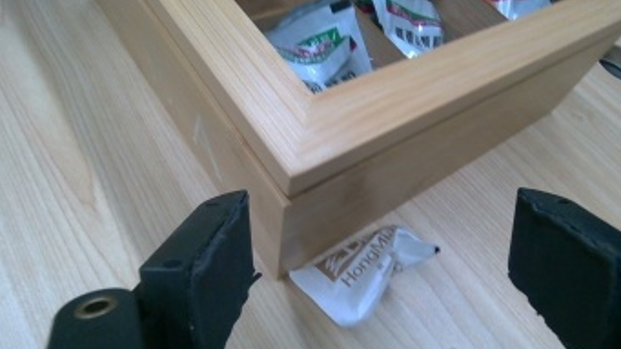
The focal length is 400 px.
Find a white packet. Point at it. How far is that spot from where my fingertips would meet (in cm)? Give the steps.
Where the fingertips would meet: pixel (378, 208), depth ~ 11.2 cm
White packet: pixel (343, 280), depth ~ 17.4 cm
Ahead = object depth - fingertip depth = 17.4 - 11.2 = 6.2 cm
Right of the fingertips ~ -1.1 cm
Down from the fingertips ~ 3.6 cm
Straight-line distance = sqrt(ahead**2 + right**2 + down**2) = sqrt(6.2**2 + (-1.1)**2 + 3.6**2) = 7.3 cm
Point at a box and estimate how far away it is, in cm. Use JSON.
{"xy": [332, 153], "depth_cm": 11.9}
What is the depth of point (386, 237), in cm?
17.9
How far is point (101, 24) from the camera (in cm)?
24.8
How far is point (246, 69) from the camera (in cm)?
13.0
